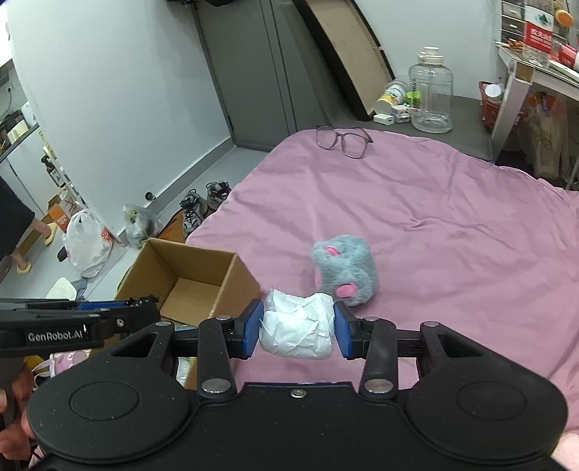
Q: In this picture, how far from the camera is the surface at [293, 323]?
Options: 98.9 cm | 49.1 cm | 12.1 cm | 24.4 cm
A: 12.1 cm
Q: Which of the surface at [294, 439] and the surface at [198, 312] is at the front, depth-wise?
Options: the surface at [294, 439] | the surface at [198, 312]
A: the surface at [294, 439]
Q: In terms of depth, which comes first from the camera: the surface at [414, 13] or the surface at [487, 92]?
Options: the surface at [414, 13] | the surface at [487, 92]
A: the surface at [487, 92]
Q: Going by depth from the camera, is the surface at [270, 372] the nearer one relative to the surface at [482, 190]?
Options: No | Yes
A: Yes
